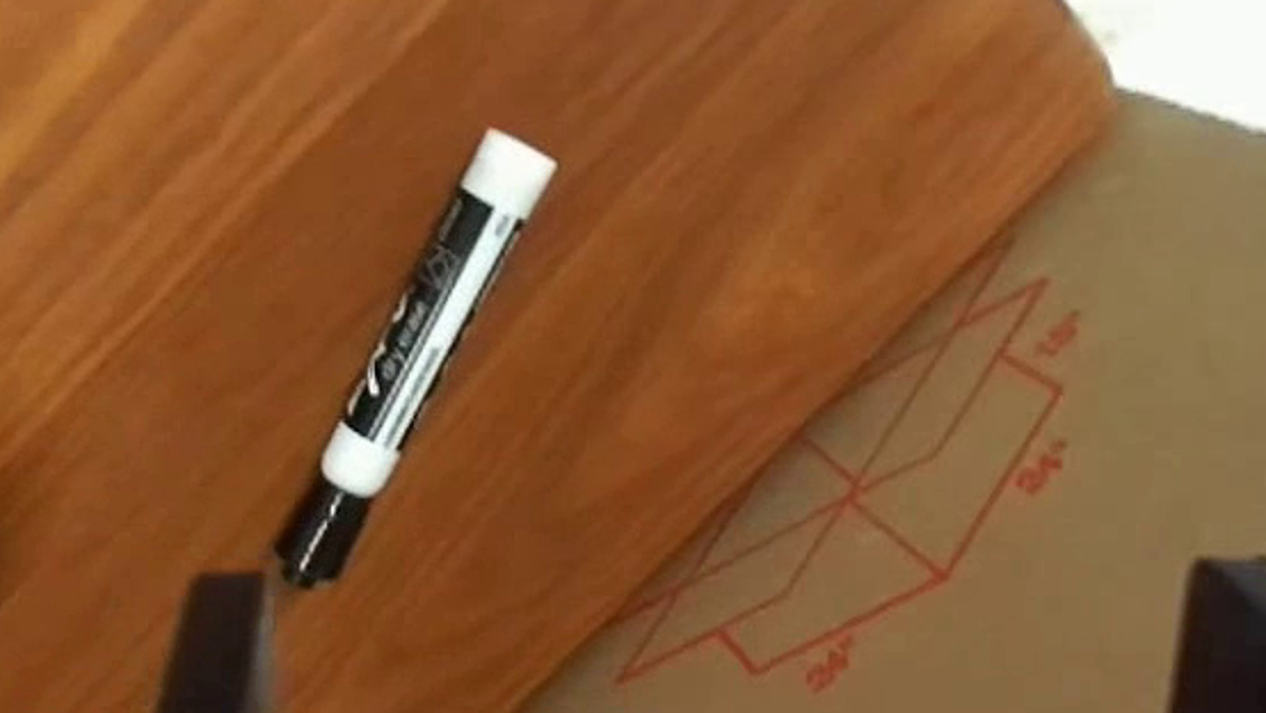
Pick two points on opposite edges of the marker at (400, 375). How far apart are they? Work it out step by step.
Physical size ≈ 12.2 cm
Endpoints: (290, 583), (524, 143)
Apparent size = sqrt((524 - 290)^2 + (583 - 143)^2) = 498 px
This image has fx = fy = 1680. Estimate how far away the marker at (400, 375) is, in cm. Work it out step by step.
Distance = focal length * physical size / apparent size = 1680 * 12.2 / 498 = 41.2 cm
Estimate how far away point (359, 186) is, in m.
0.394
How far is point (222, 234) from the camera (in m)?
0.390
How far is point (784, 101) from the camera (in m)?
0.410
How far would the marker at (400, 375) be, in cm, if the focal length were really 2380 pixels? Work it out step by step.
Distance = focal length * physical size / apparent size = 2380 * 12.2 / 498 = 58.3 cm
